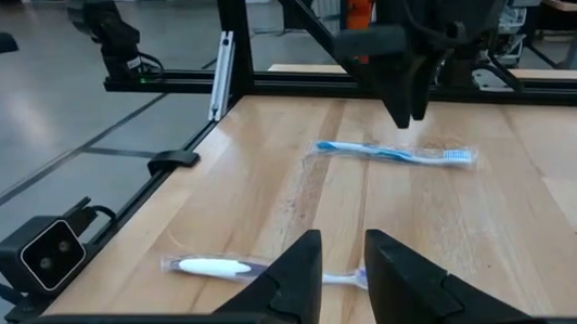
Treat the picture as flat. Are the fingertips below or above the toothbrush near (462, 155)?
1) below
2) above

1) below

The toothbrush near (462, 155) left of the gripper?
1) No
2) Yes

1) No

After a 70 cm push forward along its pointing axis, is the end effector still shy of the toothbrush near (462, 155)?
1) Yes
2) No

2) No

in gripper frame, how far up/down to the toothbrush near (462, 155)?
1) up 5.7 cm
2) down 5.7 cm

2) down 5.7 cm

